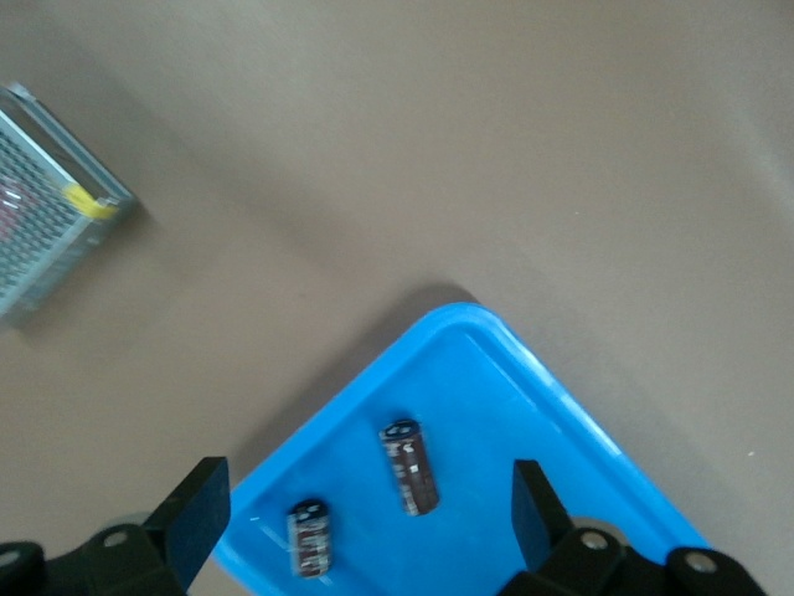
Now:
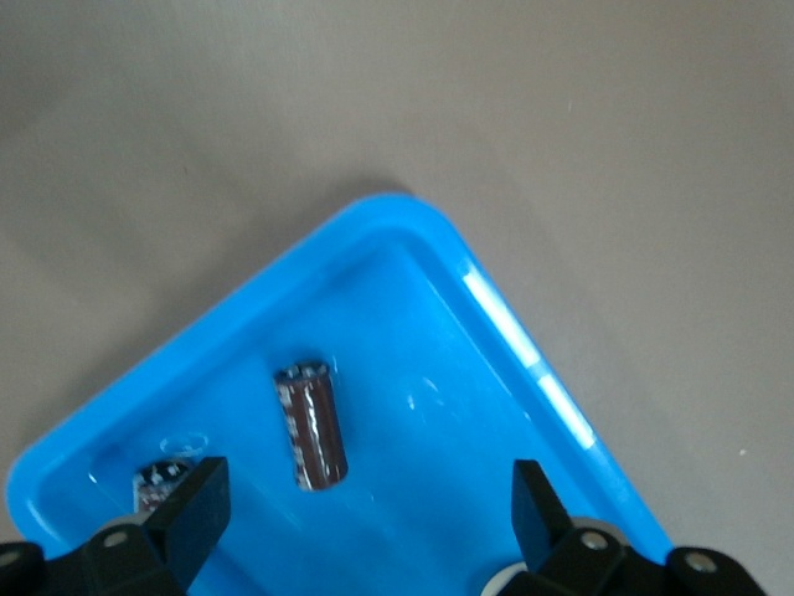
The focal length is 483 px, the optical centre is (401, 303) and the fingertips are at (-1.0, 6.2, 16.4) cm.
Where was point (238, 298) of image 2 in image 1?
[355, 388]
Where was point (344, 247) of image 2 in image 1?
[423, 344]
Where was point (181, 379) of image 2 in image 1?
[319, 446]
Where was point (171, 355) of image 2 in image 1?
[312, 431]
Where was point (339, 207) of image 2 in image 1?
[417, 319]
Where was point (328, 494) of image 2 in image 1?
[427, 517]
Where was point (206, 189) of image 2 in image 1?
[318, 306]
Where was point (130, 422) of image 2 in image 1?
[281, 480]
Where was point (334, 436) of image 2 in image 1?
[427, 474]
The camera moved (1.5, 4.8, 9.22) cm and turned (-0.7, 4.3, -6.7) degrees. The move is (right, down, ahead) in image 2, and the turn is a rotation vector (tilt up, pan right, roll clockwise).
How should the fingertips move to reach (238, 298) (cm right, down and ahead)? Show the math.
Match in image 1: (355, 388)
Lens distortion: small
Without the rotation = (355, 388) rotated by (0.7, -4.3, 6.7) degrees = (309, 375)
Disparity in y = 375 - 298 = 77 px
Pixels from centre = 375 - 303 = 72 px
Depth = (focal length * move down - pixels from centre * move ahead) / disparity = (483 * 4.8 - 72 * 9.22) / 77 = (2318.4 - 663.84) / 77 = 1654.56 / 77 = 21.5 cm
Right of the camera = (x - centre x) * depth / focal length = (238 - 401) * 21.5 / 483 = -7.3 cm
Down from the camera = (y - centre y) * depth / focal length = (298 - 303) * 21.5 / 483 = -0.2 cm
Offset = (right, down, depth) - fingertips = (-7.3, -0.2, 21.5) - (-1.0, 6.2, 16.4) = (-6.3, -6.4, 5.1) cm
If I closed now, would that point be between the fingertips? no
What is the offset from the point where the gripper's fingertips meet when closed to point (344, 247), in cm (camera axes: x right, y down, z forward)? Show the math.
Match in image 1: (423, 344)
Lens distortion: small
Without the rotation = (423, 344) rotated by (0.7, -4.3, 6.7) degrees = (382, 338)
Disparity in y = 338 - 247 = 91 px
Pixels from centre = 338 - 303 = 35 px
Depth = (focal length * move down - pixels from centre * move ahead) / disparity = (483 * 4.8 - 35 * 9.22) / 91 = (2318.4 - 322.7) / 91 = 1995.7 / 91 = 21.9 cm
Right of the camera = (x - centre x) * depth / focal length = (344 - 401) * 21.9 / 483 = -2.6 cm
Down from the camera = (y - centre y) * depth / focal length = (247 - 303) * 21.9 / 483 = -2.5 cm
Offset = (right, down, depth) - fingertips = (-2.6, -2.5, 21.9) - (-1.0, 6.2, 16.4) = (-1.6, -8.7, 5.5) cm
If I closed now, would that point be between the fingertips? no
